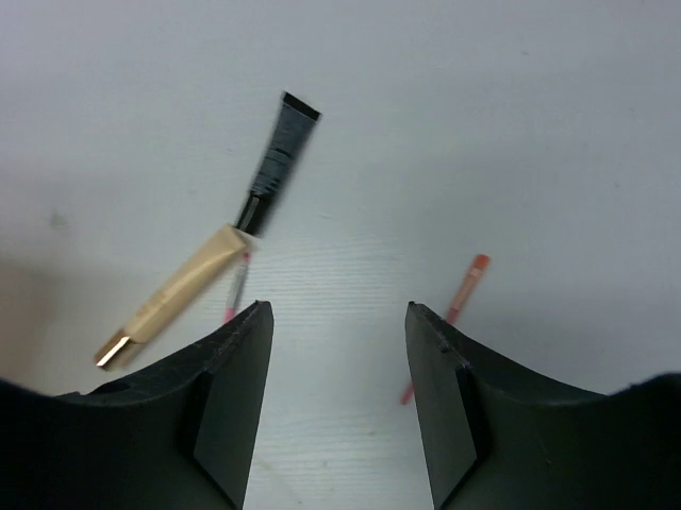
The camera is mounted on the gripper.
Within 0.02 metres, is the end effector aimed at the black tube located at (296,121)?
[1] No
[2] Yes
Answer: 1
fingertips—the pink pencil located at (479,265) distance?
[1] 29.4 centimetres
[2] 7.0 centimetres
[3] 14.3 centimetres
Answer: 3
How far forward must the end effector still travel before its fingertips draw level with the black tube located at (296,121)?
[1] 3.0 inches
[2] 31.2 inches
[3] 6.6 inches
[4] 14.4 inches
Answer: 3
